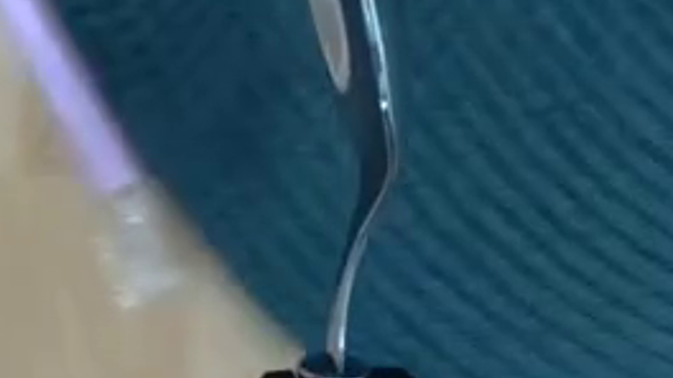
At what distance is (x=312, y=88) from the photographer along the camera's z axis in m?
0.125

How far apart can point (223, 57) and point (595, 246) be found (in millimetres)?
69

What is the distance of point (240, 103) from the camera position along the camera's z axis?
0.402 ft

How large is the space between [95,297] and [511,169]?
70 mm

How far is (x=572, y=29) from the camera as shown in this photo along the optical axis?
0.136 meters

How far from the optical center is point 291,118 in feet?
0.410

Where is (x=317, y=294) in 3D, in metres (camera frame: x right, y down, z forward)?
(-0.003, 0.017, 0.129)

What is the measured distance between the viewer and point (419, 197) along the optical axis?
0.437ft

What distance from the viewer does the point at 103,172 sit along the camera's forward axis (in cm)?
12.4

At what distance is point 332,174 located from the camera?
5.03 inches

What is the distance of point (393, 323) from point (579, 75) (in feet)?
0.161

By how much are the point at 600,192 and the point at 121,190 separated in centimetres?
7.7

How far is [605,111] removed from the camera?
0.138 metres

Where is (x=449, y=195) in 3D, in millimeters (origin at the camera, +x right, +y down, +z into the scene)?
(18, 1, 134)

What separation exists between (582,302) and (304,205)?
51 millimetres

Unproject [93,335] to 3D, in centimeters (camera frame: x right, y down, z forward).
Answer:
(-3.9, 2.4, 12.9)

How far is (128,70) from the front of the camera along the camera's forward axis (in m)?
0.118
